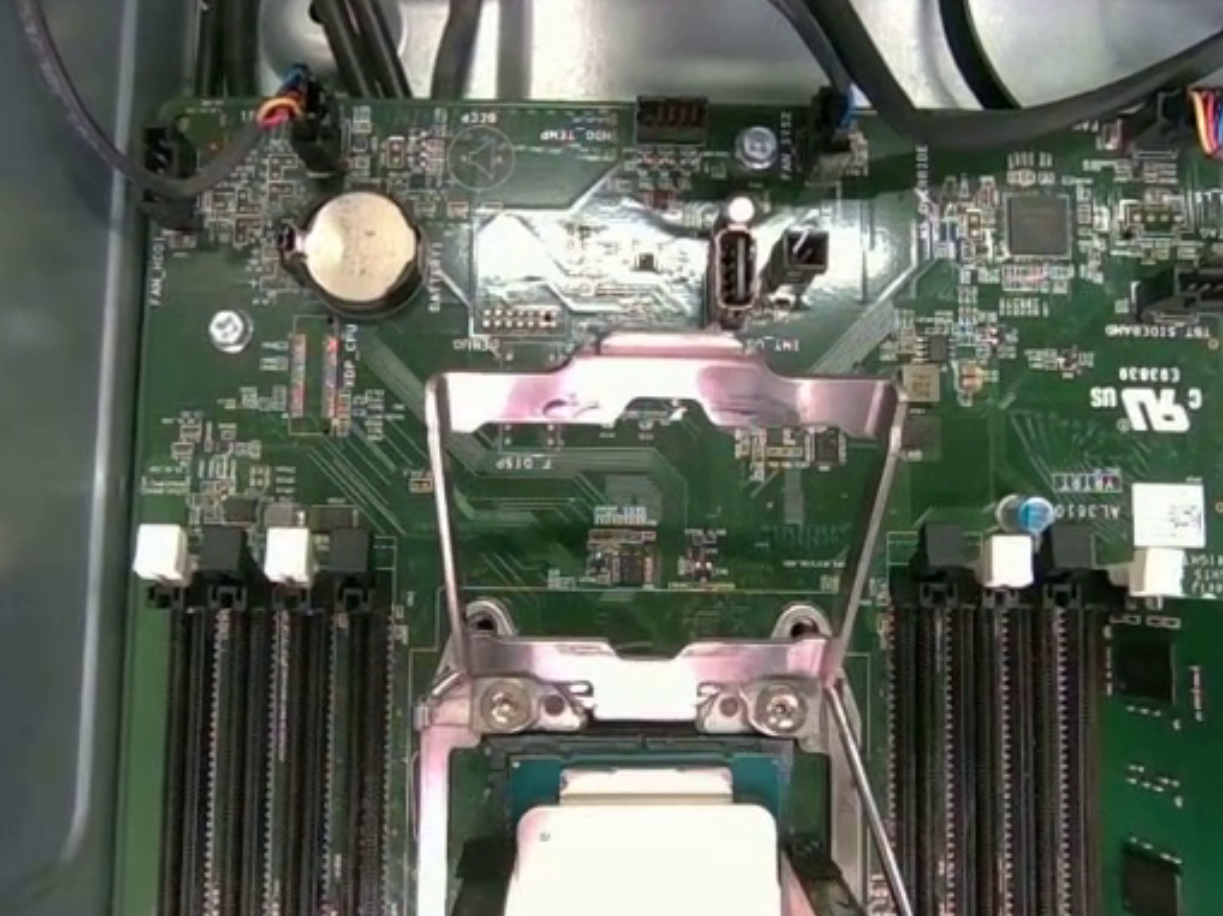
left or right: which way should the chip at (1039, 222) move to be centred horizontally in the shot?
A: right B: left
B

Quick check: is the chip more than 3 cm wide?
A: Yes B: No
B

